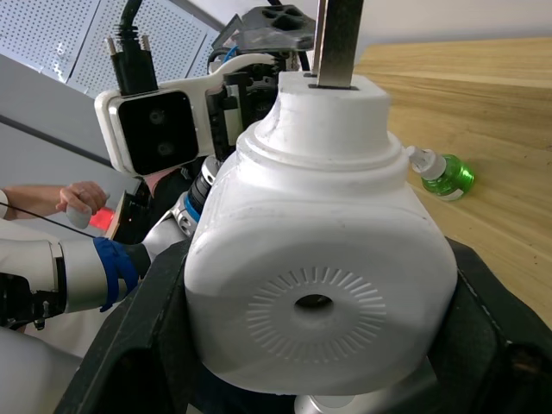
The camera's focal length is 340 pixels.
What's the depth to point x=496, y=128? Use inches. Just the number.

13.5

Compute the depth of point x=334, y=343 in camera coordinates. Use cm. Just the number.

7.7

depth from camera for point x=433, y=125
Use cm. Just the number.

41.5

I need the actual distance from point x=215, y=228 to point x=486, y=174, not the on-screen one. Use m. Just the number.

0.347

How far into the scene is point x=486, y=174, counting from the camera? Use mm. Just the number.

331

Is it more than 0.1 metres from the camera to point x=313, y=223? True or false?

False.

